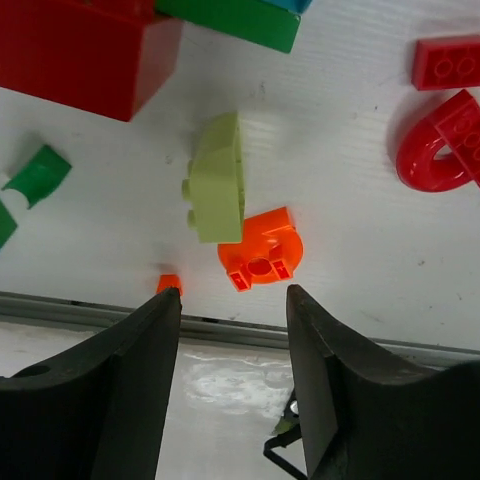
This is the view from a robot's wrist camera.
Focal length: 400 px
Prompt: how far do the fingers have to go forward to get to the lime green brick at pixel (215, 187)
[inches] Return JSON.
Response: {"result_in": 1.5}

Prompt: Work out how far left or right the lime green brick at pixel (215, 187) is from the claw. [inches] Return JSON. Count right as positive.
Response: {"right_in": -0.3}

